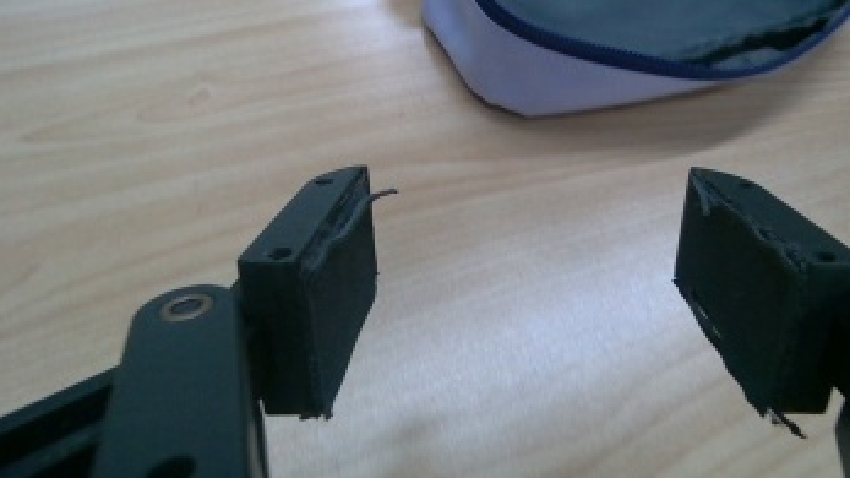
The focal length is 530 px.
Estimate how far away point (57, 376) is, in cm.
15.3
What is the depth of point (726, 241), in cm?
9.1
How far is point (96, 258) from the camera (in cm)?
17.4
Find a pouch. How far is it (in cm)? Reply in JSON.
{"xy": [591, 13], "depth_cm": 25.2}
